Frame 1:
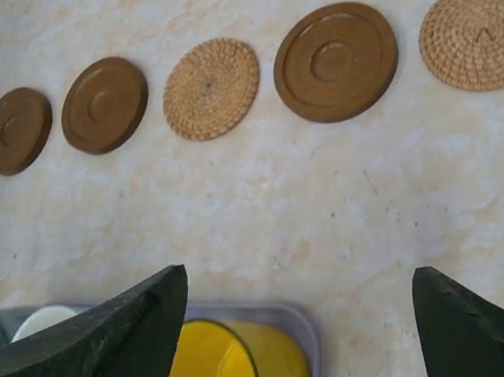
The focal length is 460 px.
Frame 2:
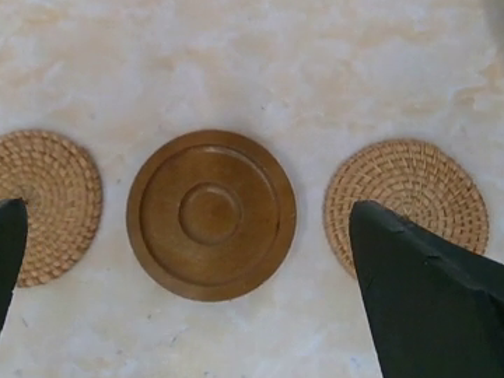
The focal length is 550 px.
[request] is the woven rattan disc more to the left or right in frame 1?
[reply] Right
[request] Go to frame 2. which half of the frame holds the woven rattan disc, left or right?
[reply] Left
